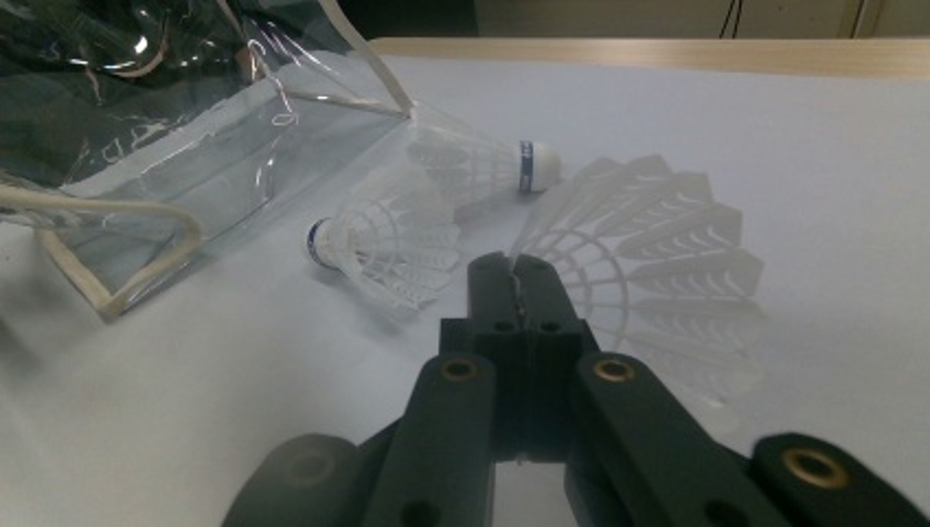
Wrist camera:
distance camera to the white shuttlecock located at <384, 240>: 22 cm.
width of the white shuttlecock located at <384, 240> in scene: 6 cm.
